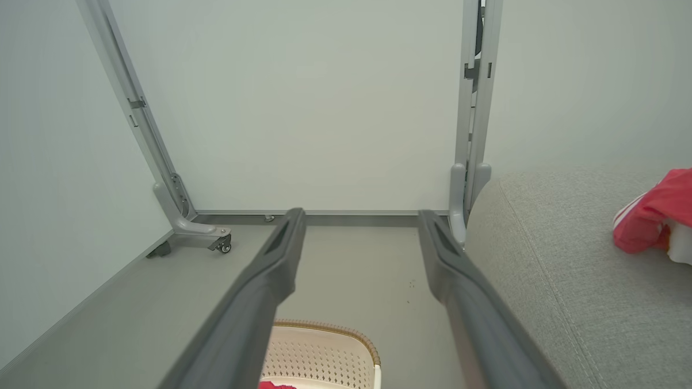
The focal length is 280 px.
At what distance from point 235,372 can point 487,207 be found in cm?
50.8

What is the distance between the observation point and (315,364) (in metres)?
0.516

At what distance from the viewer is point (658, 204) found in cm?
21.9

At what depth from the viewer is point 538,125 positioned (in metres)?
0.714

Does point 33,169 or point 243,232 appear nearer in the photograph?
point 33,169

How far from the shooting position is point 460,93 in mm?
720

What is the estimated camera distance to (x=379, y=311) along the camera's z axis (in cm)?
67.9

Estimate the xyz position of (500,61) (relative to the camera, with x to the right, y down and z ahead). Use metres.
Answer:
(0.374, -0.321, 0.666)

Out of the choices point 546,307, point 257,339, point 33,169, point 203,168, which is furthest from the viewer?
point 203,168

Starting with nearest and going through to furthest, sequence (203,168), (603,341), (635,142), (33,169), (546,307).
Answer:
1. (603,341)
2. (546,307)
3. (33,169)
4. (635,142)
5. (203,168)

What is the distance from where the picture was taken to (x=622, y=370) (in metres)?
0.203

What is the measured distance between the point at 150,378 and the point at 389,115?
2.778 feet

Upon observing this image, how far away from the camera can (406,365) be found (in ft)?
1.824

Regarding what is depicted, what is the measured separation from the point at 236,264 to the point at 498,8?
99.0 cm

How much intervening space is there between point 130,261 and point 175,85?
54.9cm

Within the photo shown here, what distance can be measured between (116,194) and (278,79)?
559mm

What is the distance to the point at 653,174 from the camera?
391mm

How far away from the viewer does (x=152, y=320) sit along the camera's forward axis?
749 millimetres

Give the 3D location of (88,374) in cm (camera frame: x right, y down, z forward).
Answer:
(-59.6, 41.7, 62.8)

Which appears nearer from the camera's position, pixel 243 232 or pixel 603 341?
pixel 603 341

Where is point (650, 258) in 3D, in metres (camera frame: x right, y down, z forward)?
(0.305, 0.065, 0.265)

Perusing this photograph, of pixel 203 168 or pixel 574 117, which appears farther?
pixel 203 168

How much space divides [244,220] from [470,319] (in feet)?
3.713
